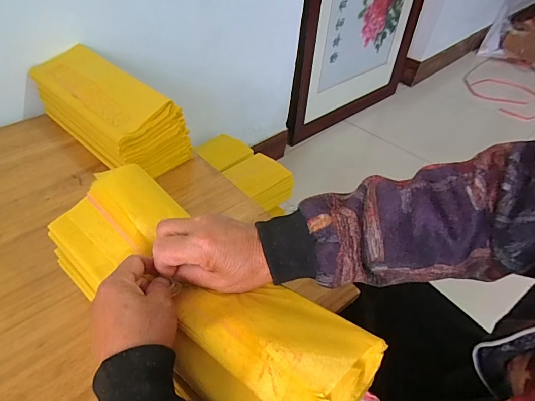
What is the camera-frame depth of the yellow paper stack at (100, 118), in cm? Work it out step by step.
Edges: (51, 58), (177, 166)
Actual size across the line of sight ≈ 29.6 cm
Size in the image = √((177 − 51)² + (166 − 58)²) = 166 px
Focal length ≈ 350 px
Depth = focal length × actual size ÷ size in the image = 350 × 29.6 ÷ 166 = 62.4 cm
